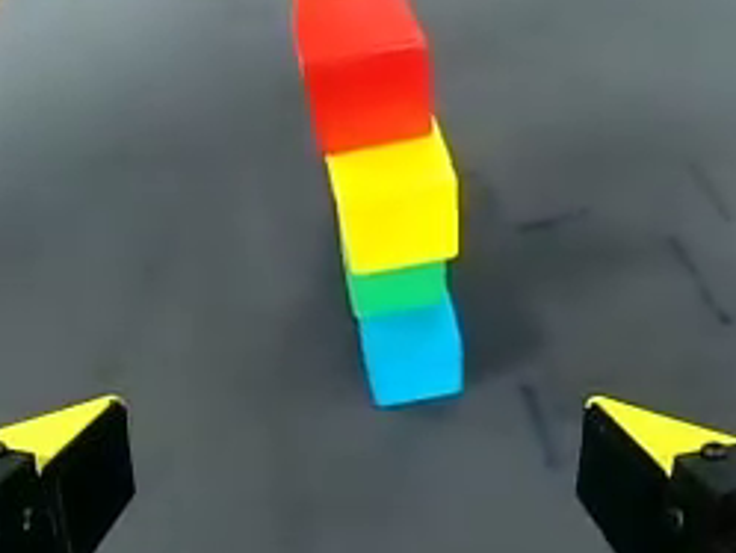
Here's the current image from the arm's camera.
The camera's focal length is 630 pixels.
Input: the yellow cube at [394, 193], width
Output: 3.0cm
Input: Work out how far the yellow cube at [394, 193] is from the camera's viewpoint.
Output: 15.4cm
